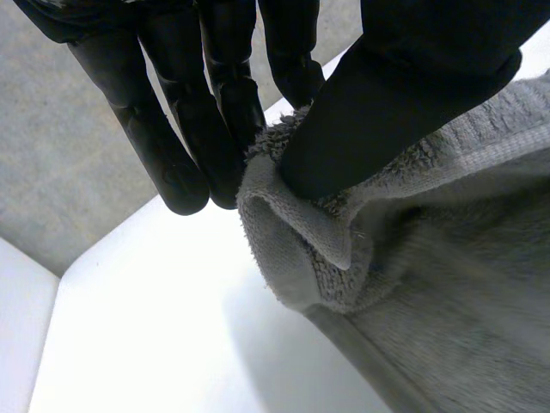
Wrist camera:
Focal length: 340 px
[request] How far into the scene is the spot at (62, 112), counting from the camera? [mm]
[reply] About 518 millimeters.
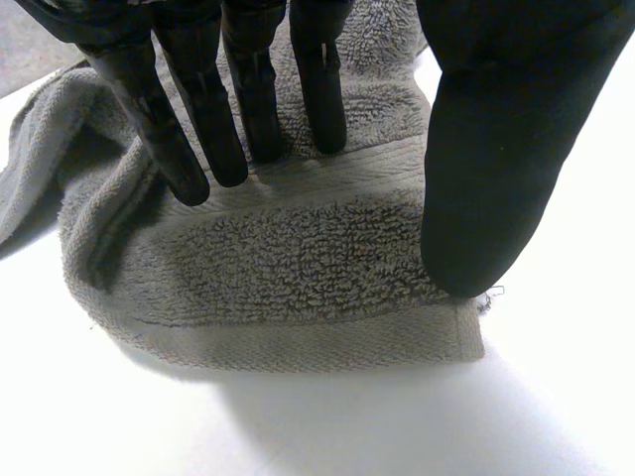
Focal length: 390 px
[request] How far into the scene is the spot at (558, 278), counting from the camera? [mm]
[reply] About 234 millimeters.
